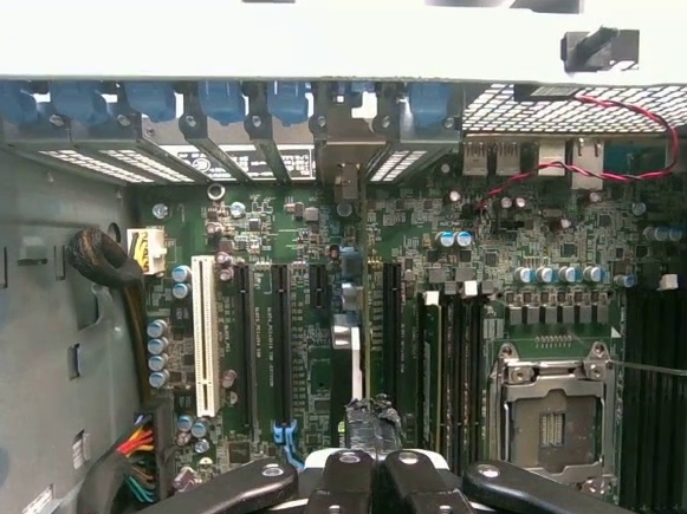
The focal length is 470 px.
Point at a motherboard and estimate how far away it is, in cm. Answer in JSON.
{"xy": [455, 303], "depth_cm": 26.0}
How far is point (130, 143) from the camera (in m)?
0.148
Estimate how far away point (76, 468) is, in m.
0.196
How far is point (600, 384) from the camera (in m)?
0.270
